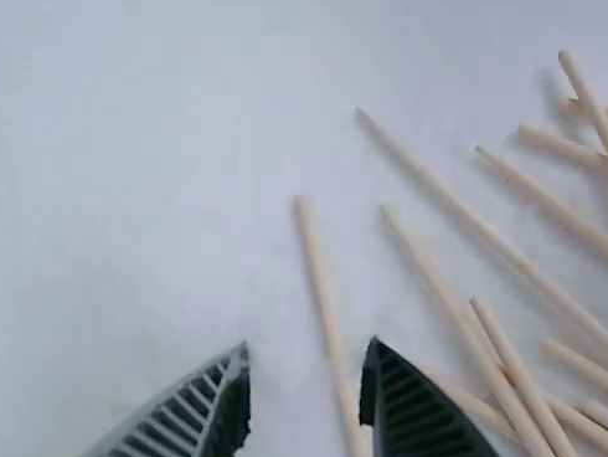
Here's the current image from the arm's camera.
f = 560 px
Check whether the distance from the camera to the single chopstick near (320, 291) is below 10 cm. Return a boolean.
False

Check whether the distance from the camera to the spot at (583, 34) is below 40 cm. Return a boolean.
True

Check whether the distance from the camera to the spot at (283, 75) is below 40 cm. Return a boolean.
True

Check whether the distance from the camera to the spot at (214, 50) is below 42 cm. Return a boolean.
True

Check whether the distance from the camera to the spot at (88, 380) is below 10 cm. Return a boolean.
False

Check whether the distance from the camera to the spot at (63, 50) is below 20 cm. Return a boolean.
False

